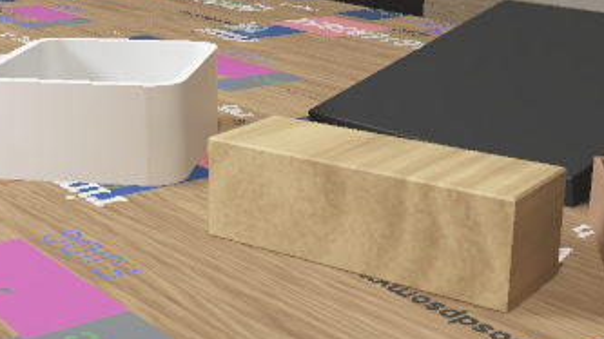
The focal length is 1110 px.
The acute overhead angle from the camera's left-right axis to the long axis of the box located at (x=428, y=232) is 34°.
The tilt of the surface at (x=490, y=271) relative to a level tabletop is 90°.
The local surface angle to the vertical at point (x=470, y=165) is 90°.
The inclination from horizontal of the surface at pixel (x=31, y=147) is 90°.
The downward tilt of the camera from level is 17°.
